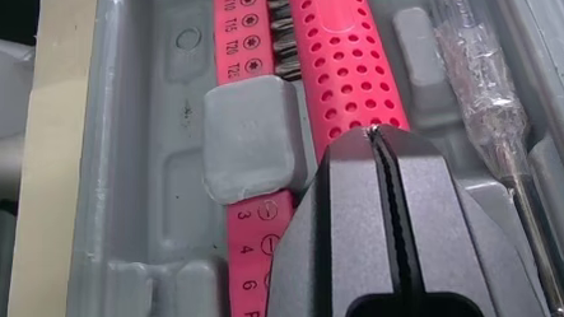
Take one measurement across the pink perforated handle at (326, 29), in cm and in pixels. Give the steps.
Physical span: about 2.0 cm
Opposite edges: (296, 37), (371, 18)
Span in pixels = sqrt((371 - 296)^2 + (37 - 18)^2) = 77 px
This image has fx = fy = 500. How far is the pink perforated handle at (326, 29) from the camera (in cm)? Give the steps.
Depth = focal length * physical span / span in pixels = 500 * 2.0 / 77 = 13.0 cm
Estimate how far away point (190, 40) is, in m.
0.157
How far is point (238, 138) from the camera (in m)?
0.124
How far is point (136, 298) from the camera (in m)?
0.114
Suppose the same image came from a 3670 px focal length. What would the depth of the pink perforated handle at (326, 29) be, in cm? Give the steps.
Depth = focal length * physical span / span in pixels = 3670 * 2.0 / 77 = 95.3 cm
